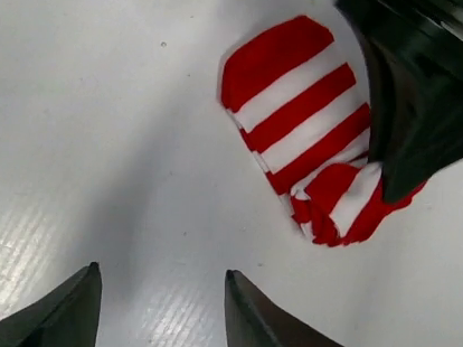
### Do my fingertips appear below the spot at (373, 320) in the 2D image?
No.

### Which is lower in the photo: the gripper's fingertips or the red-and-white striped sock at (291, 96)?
In the photo, the gripper's fingertips appear lower than the red-and-white striped sock at (291, 96).

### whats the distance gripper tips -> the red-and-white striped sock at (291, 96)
17.5 cm, roughly.

